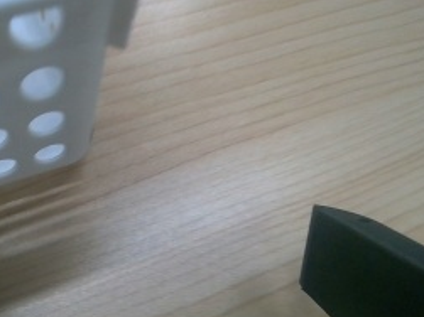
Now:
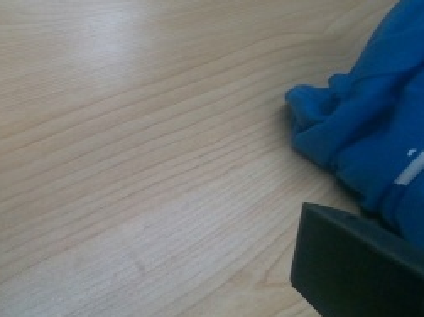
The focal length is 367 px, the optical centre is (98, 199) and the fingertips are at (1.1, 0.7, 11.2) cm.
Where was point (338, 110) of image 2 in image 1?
out of view
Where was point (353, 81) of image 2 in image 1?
out of view
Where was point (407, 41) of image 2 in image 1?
out of view
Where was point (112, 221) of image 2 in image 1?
[304, 114]
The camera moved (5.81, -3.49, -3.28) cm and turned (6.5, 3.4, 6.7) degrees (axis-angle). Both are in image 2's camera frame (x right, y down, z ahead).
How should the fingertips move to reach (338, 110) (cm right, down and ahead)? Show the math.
In image 1: out of view, so can't triangulate
Depth ≈ 17.5 cm
Right of the camera ≈ 11.6 cm
Down from the camera ≈ -4.3 cm
From the fingertips = (right, down, depth) − fingertips = (11.6, -4.3, 17.5) − (1.1, 0.7, 11.2) = (10.5, -5.0, 6.3) cm
Is that point where the fingertips would close? no
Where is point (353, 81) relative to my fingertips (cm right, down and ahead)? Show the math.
In image 1: out of view, so can't triangulate
Depth ≈ 17.4 cm
Right of the camera ≈ 12.3 cm
Down from the camera ≈ -5.7 cm
From the fingertips = (right, down, depth) − fingertips = (12.3, -5.7, 17.4) − (1.1, 0.7, 11.2) = (11.2, -6.4, 6.2) cm
Is that point where the fingertips would close? no
